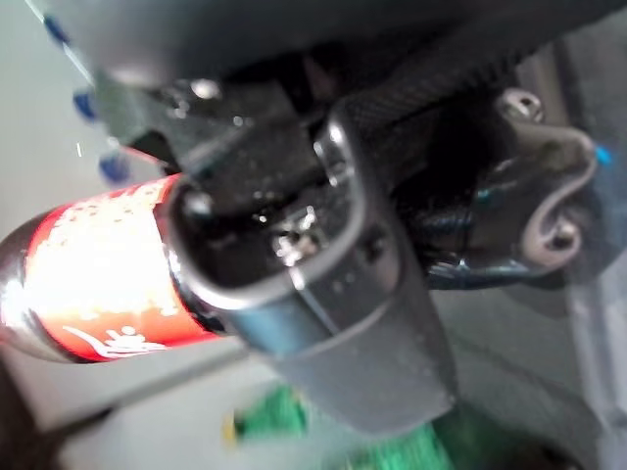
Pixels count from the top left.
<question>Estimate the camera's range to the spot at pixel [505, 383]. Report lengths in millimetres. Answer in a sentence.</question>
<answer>Measured from the camera, the spot at pixel [505, 383] is 334 mm away.</answer>
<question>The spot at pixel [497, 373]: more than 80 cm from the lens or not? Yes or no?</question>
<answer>No</answer>
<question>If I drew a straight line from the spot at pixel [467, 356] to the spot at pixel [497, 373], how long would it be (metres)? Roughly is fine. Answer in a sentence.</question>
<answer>Going straight from the spot at pixel [467, 356] to the spot at pixel [497, 373] covers 0.03 m.</answer>
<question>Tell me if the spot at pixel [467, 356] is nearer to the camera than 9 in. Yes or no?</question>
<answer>No</answer>
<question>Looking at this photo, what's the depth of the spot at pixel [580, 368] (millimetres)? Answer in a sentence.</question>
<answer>The spot at pixel [580, 368] sits 313 mm from the camera.</answer>
